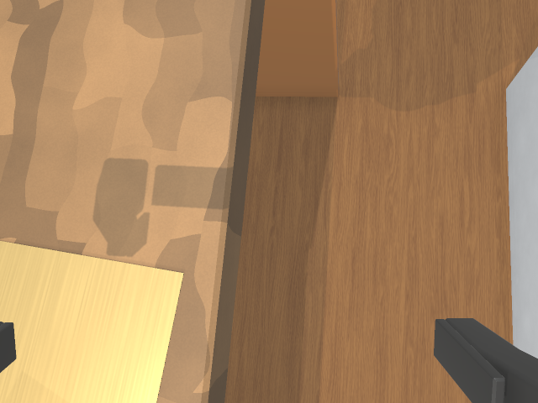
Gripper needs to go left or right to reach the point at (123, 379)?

I'd say left.

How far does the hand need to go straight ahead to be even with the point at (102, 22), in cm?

About 10.6 centimeters along the axis.

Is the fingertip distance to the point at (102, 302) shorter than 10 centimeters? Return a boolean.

true

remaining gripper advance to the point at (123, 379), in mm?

48 millimeters more.

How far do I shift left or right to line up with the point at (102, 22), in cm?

I'd say 6.5 centimeters left.

